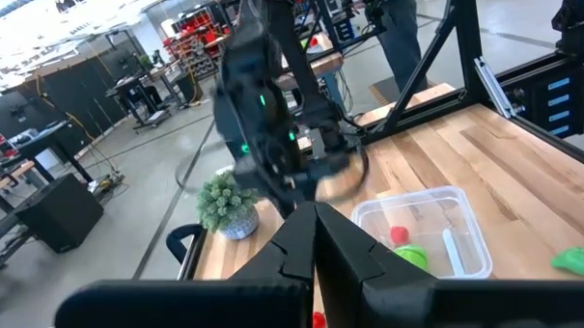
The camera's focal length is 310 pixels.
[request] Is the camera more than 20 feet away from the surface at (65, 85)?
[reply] No
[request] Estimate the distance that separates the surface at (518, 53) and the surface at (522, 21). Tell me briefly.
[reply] The distance is about 2.4 feet.
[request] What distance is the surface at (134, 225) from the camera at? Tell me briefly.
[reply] 8.5 feet.
